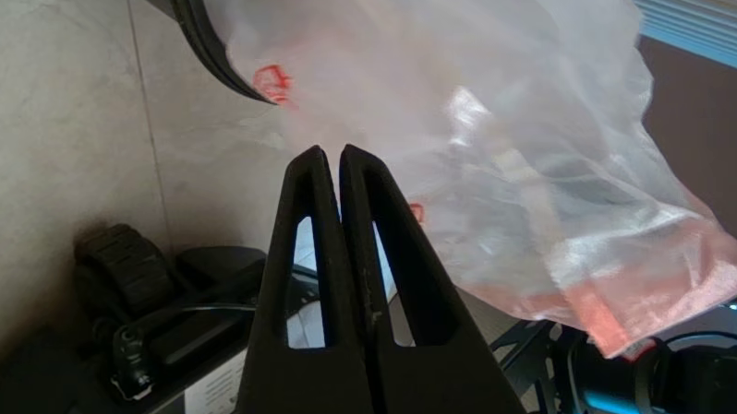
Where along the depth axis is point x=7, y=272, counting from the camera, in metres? about 0.587 metres
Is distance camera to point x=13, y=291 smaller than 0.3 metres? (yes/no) no
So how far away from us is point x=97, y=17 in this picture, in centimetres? about 52.3 centimetres
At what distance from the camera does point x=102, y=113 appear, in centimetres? about 58.1 centimetres
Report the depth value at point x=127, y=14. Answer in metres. about 0.547 metres
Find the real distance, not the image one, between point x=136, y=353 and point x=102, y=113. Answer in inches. about 10.0 inches
